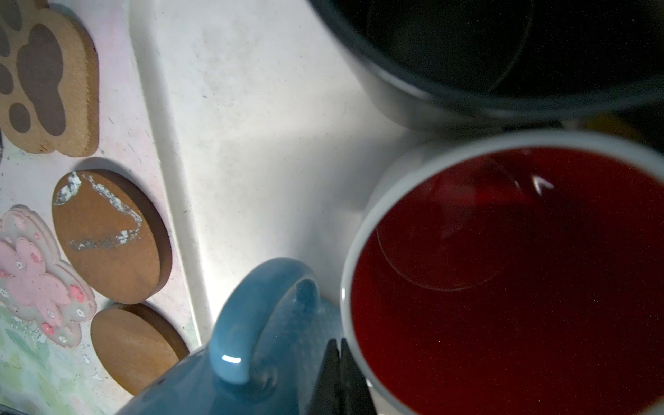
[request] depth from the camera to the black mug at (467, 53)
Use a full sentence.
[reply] In camera coordinates, the black mug at (467, 53) has a depth of 10.5 cm.
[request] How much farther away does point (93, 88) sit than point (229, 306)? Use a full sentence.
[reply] Point (93, 88) is farther from the camera than point (229, 306) by 8.6 cm.
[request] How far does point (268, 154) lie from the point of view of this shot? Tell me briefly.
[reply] Point (268, 154) is at a depth of 14.6 cm.
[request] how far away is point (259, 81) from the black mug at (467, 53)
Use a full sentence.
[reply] The estimated distance from point (259, 81) to the black mug at (467, 53) is 10.8 cm.
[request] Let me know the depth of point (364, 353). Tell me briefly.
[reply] The camera sees point (364, 353) at a depth of 7.2 cm.
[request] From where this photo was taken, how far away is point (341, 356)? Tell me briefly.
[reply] Point (341, 356) lies at roughly 8.2 cm from the camera.
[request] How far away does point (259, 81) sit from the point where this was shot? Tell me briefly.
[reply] Measured from the camera, point (259, 81) is 13.5 cm away.
